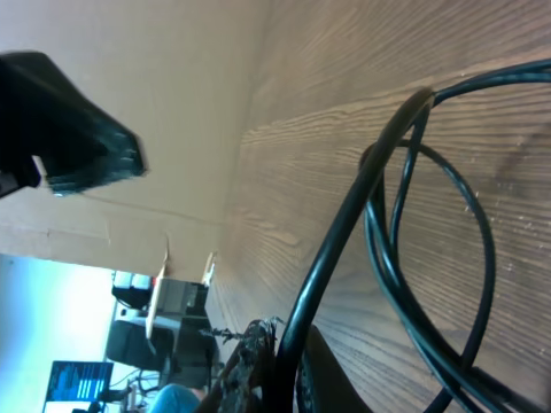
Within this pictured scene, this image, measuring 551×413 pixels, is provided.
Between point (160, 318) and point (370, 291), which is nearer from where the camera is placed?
point (370, 291)

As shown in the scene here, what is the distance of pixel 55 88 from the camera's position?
0.156 meters

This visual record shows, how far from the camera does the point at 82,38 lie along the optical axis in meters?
0.781

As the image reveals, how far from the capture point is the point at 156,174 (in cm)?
85.8

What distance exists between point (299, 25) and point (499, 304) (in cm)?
57.9

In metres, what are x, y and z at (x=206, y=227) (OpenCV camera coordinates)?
(-0.166, 0.051, 0.905)

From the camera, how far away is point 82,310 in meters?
3.559

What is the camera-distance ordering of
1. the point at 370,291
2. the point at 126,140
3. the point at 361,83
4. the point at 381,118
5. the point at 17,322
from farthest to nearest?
the point at 17,322 > the point at 361,83 > the point at 381,118 > the point at 370,291 > the point at 126,140

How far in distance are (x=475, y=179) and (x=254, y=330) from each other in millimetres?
191

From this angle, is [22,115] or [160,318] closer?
[22,115]

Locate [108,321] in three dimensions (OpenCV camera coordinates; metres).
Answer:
(-1.595, 1.105, 3.627)

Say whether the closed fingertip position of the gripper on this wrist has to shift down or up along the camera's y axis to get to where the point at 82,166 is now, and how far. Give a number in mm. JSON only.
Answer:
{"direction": "up", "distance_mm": 53}

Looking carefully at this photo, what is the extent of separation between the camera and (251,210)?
68.8cm

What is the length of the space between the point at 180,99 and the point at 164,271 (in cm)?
39.9

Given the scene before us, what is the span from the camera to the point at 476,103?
0.231 meters

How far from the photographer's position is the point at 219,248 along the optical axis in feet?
2.917

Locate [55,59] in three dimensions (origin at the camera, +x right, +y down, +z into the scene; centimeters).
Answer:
(-44.8, -30.2, 77.4)

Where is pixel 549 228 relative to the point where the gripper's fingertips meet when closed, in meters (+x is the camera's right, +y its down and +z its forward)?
(0.129, -0.023, 0.079)

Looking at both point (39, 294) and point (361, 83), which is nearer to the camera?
point (361, 83)

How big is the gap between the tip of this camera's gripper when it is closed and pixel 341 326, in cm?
25.2

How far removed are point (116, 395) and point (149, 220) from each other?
2444 millimetres

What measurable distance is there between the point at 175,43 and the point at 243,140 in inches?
10.34

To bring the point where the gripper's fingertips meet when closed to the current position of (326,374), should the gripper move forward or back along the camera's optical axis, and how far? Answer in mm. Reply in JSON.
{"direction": "back", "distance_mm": 29}

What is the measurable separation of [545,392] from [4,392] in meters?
4.430

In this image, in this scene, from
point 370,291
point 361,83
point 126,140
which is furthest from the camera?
point 361,83

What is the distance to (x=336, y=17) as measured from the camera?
0.482 metres

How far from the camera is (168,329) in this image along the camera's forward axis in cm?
357.0
